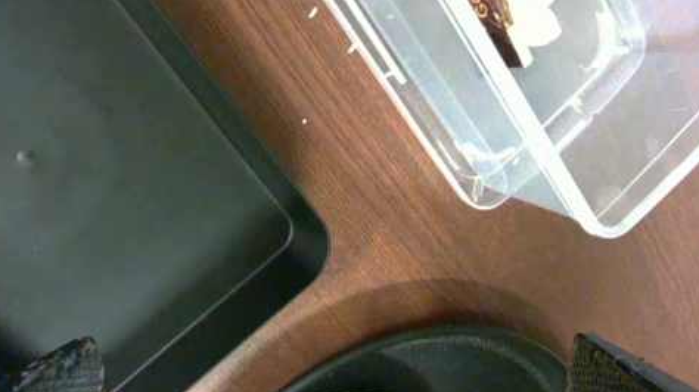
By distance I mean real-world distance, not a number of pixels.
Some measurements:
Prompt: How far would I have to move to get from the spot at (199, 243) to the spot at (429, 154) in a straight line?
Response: ~15.5 centimetres

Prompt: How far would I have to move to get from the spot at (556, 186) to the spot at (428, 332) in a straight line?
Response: ~14.9 centimetres

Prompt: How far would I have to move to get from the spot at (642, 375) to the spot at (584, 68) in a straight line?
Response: ~32.4 centimetres

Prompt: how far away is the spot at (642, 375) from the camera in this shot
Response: I'd say 7.5 centimetres.

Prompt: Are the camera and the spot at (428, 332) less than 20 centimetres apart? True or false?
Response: False

